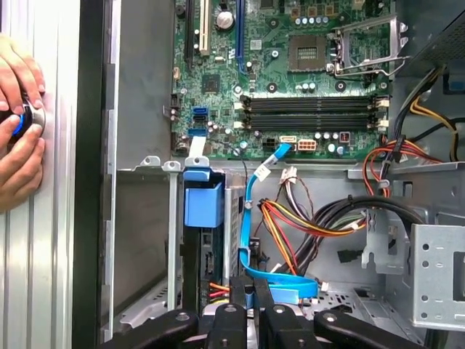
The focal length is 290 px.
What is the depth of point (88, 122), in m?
0.19
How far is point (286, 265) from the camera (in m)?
0.27
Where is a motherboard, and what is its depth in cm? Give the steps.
Position in the image: (270, 73)
Endpoints: (173, 80), (389, 80)
Apparent span = 389 - 173 = 216 px
True span ≈ 24.4 cm
Distance = focal length · true span / apparent span = 290 · 24.4 / 216 = 32.8 cm
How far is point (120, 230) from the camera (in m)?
0.25
